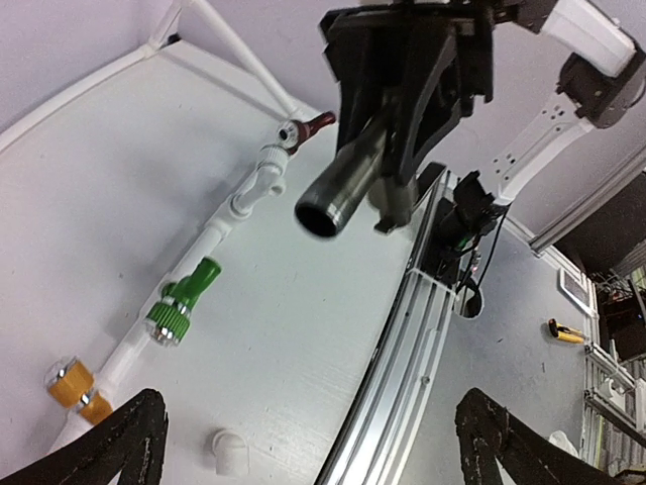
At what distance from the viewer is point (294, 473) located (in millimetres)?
331

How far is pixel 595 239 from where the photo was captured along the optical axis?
111.6 centimetres

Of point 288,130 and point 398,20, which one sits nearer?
point 398,20

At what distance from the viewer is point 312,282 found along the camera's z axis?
48.2 centimetres

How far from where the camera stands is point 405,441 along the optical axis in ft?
1.245

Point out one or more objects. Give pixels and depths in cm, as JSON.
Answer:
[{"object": "faucet", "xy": [300, 131], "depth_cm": 44.9}]

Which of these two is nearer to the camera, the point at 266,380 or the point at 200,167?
the point at 266,380

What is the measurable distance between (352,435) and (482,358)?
0.874ft

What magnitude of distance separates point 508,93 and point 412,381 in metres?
0.538

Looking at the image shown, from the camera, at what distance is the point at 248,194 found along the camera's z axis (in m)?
0.414

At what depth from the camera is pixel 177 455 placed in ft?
0.990

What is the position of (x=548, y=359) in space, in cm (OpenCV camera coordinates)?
(46.5, 24.3, 54.3)

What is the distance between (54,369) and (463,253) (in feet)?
2.010

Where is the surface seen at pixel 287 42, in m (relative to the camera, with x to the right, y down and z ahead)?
(-0.058, -0.420, 0.667)

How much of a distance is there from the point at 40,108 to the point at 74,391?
0.532 m

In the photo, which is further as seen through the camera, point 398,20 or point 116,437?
point 398,20

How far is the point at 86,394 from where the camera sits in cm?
20.1

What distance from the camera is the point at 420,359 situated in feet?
1.495
